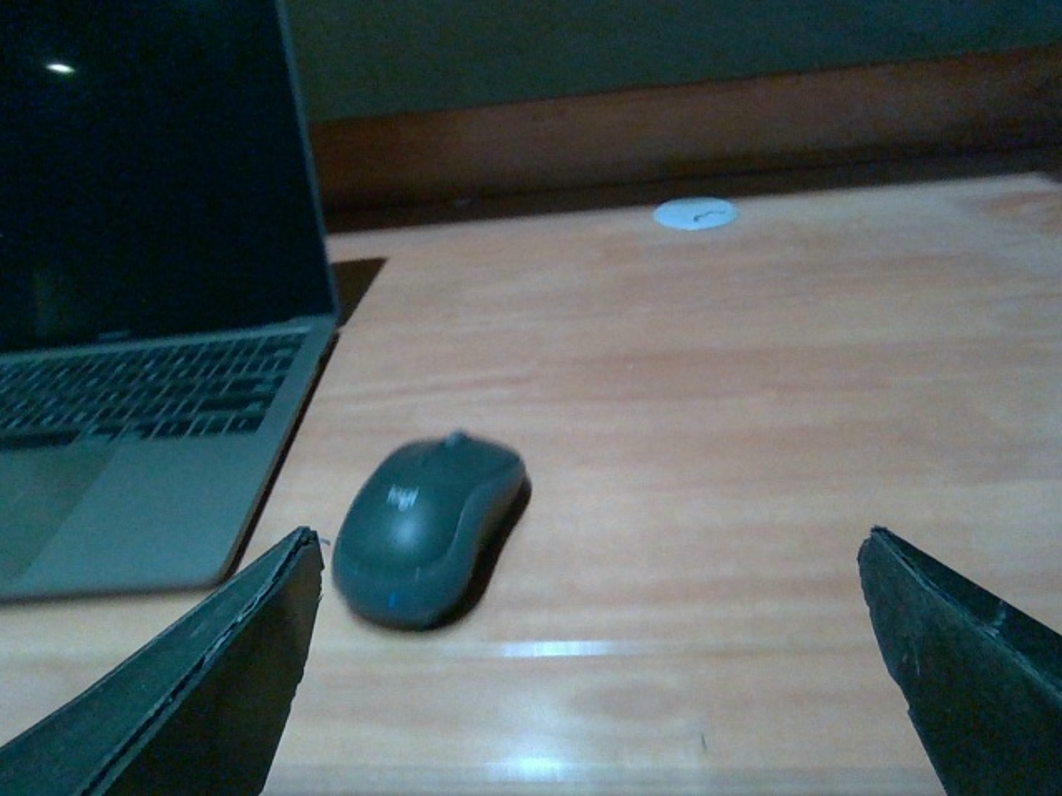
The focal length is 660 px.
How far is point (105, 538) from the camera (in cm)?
28.7
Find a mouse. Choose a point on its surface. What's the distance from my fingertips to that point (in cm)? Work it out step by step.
Where the fingertips would meet: at (583, 554), depth ≈ 10.0 cm
Mouse: at (428, 528), depth ≈ 23.3 cm
Forward = object depth - fingertip depth = 23.3 - 10.0 = 13.3 cm
Right of the fingertips ≈ -4.4 cm
Down from the fingertips ≈ 2.1 cm
Distance = √(forward² + right² + down²) = √(13.3² + (-4.4)² + 2.1²) = 14.2 cm
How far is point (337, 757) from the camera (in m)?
0.204
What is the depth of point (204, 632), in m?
0.075
